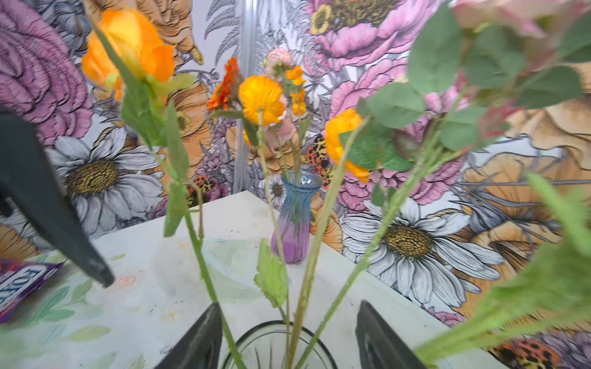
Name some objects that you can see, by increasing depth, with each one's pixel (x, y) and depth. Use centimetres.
1. orange flower: [348, 121], 18.0 cm
2. clear glass vase: [263, 346], 19.5 cm
3. orange flower: [256, 93], 25.2 cm
4. orange flower: [225, 92], 34.4 cm
5. orange flower: [295, 75], 47.0 cm
6. pink rose: [360, 44], 48.5 cm
7. pink rose: [277, 57], 52.5 cm
8. clear glass vase: [293, 222], 52.8 cm
9. orange flower: [299, 107], 54.4 cm
10. pink rose: [352, 194], 58.6 cm

